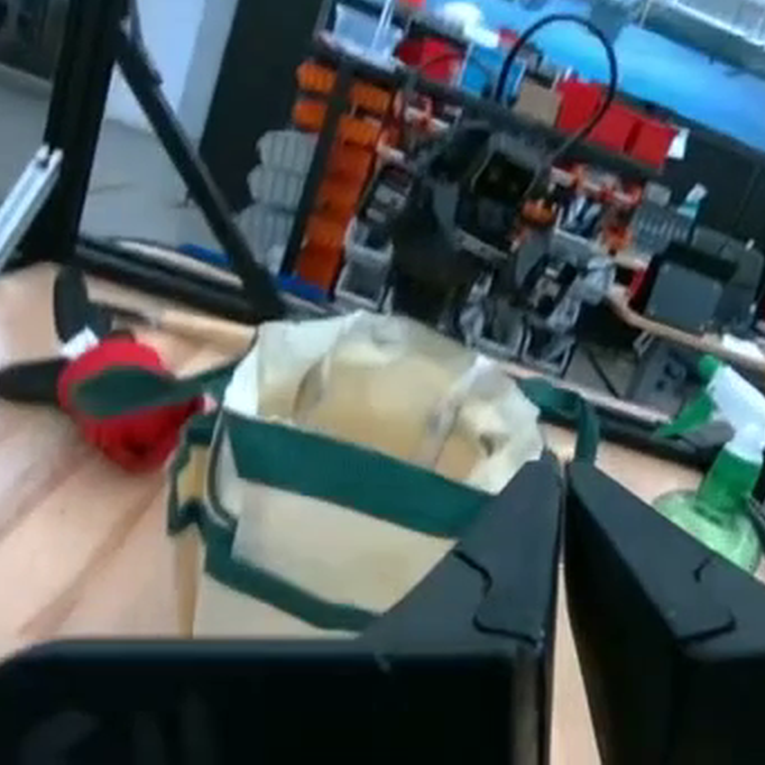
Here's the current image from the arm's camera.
For someone standing opposite the camera and facing it, is the red-black glove at pixel (133, 438) to their left or right of the green-and-white plastic spray bottle at pixel (707, 510)?
=> right
Would the red-black glove at pixel (133, 438) get closer to the centre if the camera's view shifted left?
=> yes
To separate the green-and-white plastic spray bottle at pixel (707, 510) from the gripper, is it good advice to move the green-and-white plastic spray bottle at pixel (707, 510) toward the camera image's left?
=> no
